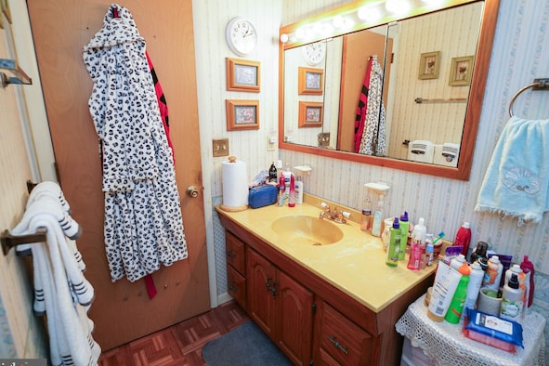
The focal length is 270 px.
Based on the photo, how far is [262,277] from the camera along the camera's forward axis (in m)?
1.65

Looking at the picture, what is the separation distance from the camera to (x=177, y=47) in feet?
5.22

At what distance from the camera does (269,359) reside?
1.66 m

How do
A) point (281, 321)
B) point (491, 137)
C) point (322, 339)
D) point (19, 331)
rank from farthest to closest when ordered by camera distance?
point (281, 321) → point (322, 339) → point (491, 137) → point (19, 331)

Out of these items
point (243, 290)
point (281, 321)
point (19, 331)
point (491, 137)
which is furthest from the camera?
point (243, 290)

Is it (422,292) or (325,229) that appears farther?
(325,229)

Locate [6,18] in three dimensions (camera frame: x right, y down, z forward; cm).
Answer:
(-99, -61, 101)

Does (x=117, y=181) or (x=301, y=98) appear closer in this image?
(x=117, y=181)

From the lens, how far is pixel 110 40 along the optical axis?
1343 millimetres

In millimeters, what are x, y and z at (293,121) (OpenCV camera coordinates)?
(145, -477, 2056)

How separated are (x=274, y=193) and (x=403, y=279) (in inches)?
42.7

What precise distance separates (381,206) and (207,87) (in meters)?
1.33

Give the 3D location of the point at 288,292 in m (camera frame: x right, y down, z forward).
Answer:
(0.08, 0.59, 1.44)

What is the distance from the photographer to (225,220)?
1.91m

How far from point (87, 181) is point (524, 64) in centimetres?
207

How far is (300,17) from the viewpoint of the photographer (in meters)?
1.86

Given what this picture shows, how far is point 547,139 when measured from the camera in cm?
91

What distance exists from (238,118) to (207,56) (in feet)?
1.44

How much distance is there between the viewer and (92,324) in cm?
102

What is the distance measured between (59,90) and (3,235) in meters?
1.06

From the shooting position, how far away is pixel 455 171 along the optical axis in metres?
1.19

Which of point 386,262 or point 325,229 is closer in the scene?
point 386,262

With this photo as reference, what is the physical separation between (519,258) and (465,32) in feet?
3.15
